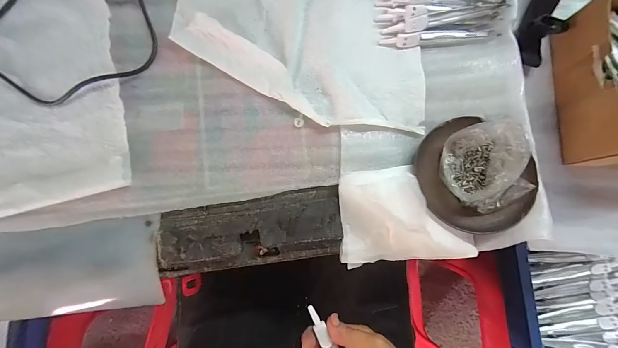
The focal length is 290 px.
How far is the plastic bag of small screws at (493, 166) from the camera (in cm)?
28.1
